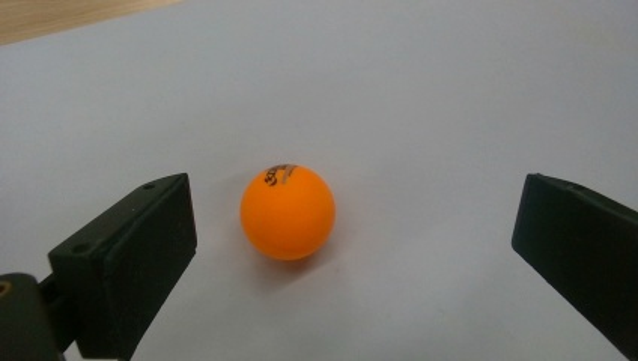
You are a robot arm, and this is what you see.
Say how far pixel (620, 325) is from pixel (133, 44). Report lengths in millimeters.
about 253 millimeters
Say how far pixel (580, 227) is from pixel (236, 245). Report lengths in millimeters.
about 127 millimeters
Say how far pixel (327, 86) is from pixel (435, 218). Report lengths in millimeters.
about 103 millimeters
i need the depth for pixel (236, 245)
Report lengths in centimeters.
about 15.2 centimeters
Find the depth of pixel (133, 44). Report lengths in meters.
about 0.204 meters
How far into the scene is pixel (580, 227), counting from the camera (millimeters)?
about 74 millimeters
